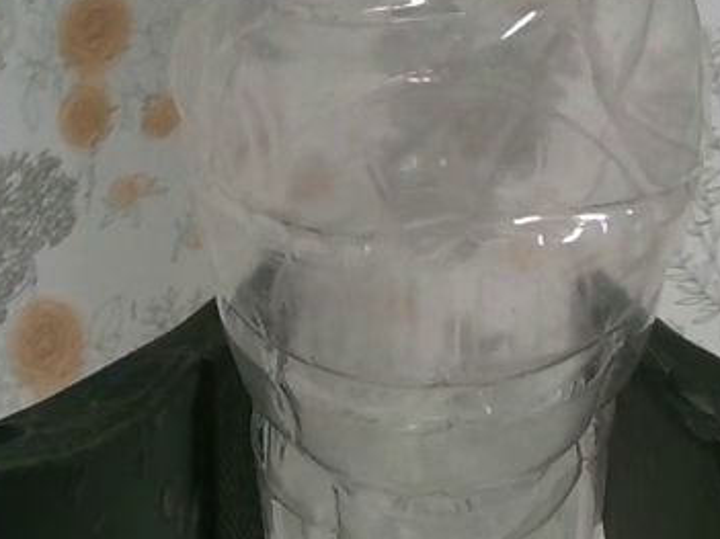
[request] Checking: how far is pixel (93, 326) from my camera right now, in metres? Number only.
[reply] 0.374
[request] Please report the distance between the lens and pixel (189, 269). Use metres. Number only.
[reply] 0.358
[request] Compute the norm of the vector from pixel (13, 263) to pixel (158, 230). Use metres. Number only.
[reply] 0.078
